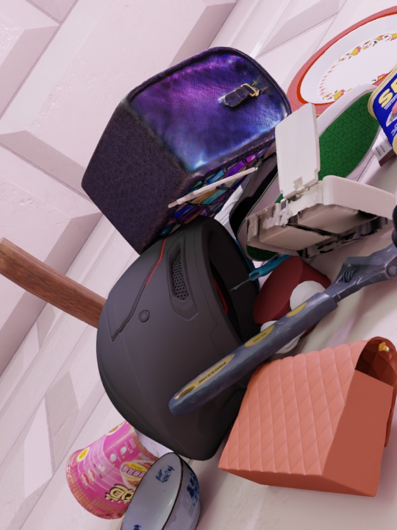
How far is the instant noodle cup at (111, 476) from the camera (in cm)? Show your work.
Opposite edges: (138, 431), (82, 506)
Real size across the view ≈ 11.3 cm
Size in the image = √((138 − 82)² + (506 − 431)²) = 94 px
Focal length ≈ 670 px
Depth = focal length × real size ÷ size in the image = 670 × 11.3 ÷ 94 = 80.5 cm
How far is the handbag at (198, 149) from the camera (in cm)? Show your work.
Opposite edges: (108, 220), (262, 66)
Real size across the view ≈ 25.5 cm
Size in the image = √((262 − 108)² + (220 − 66)²) = 218 px
Depth = focal length × real size ÷ size in the image = 670 × 25.5 ÷ 218 = 78.4 cm
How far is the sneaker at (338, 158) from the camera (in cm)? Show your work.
Opposite edges: (374, 87), (249, 257)
Real size across the view ≈ 24.0 cm
Size in the image = √((374 − 249)² + (257 − 87)²) = 211 px
Depth = focal length × real size ÷ size in the image = 670 × 24.0 ÷ 211 = 76.2 cm
